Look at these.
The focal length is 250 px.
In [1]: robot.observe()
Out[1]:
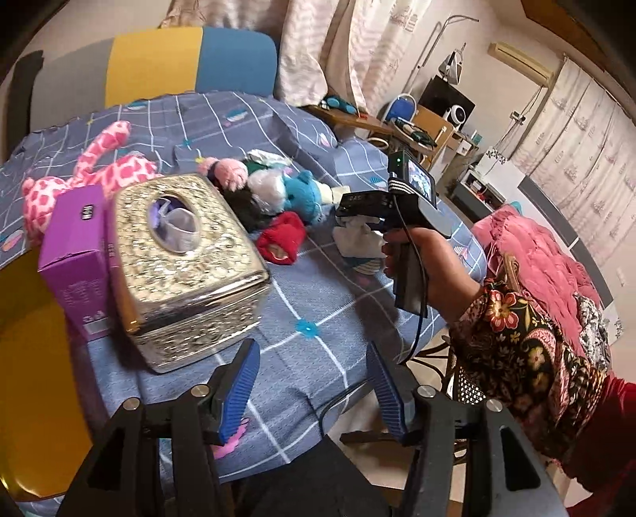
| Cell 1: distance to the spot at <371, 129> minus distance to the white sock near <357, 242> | 71.4 cm |
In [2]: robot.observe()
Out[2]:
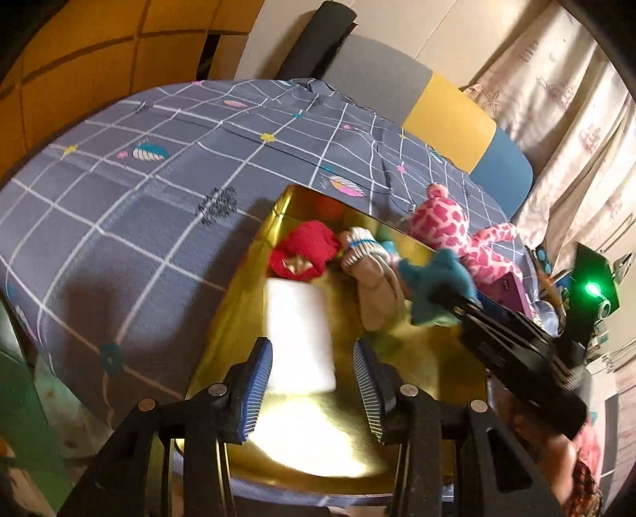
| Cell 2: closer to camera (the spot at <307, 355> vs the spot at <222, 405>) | The spot at <222, 405> |
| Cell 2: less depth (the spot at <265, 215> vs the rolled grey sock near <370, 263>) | The rolled grey sock near <370, 263> |
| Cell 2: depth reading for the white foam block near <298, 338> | 19.2 cm |
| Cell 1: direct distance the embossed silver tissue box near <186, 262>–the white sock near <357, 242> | 26.7 cm |
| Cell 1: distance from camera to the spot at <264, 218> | 35.0 cm |
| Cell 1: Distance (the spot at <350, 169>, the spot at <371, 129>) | 73.2 cm |
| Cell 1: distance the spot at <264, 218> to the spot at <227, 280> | 21.0 cm |
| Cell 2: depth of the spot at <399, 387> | 7.7 cm |
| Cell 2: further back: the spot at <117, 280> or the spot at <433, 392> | The spot at <433, 392> |
